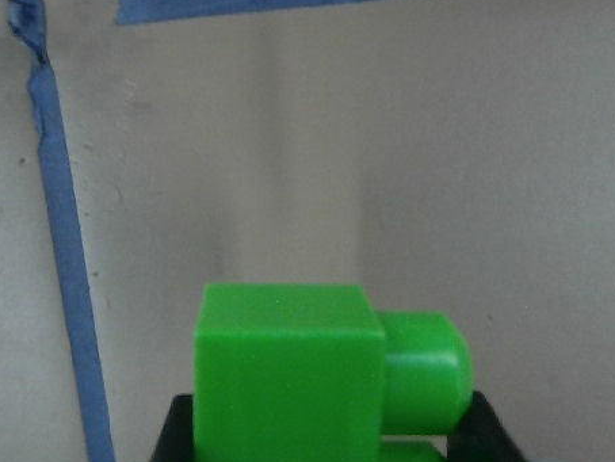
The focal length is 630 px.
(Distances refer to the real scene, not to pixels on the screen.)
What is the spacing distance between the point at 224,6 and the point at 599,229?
0.149m

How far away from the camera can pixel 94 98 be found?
20.4 centimetres

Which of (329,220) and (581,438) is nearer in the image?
(329,220)

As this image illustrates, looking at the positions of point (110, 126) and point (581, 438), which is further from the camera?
point (581, 438)

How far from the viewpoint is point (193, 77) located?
0.670 ft

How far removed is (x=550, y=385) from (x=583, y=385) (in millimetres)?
12

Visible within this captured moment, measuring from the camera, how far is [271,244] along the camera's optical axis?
21.9 cm

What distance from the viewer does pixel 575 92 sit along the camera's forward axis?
0.693ft

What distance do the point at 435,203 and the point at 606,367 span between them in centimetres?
8.9

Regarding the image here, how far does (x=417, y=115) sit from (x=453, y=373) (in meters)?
0.099

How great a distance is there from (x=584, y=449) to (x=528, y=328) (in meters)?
0.054

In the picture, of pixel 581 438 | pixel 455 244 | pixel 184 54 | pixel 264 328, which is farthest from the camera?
pixel 581 438

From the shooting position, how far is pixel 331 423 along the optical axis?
131 mm

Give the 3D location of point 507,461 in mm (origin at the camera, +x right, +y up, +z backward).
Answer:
(38, -44, -124)

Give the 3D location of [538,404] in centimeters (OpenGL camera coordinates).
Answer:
(8.5, -6.4, -23.9)

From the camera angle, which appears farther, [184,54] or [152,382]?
[152,382]

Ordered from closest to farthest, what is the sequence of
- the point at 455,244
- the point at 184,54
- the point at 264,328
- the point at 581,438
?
the point at 264,328, the point at 184,54, the point at 455,244, the point at 581,438

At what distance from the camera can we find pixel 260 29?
201 millimetres

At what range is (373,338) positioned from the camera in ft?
0.425

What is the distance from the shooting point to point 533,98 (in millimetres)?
211

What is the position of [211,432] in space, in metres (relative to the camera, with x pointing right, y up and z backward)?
(-0.019, -0.041, -0.129)

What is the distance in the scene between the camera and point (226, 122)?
0.208m
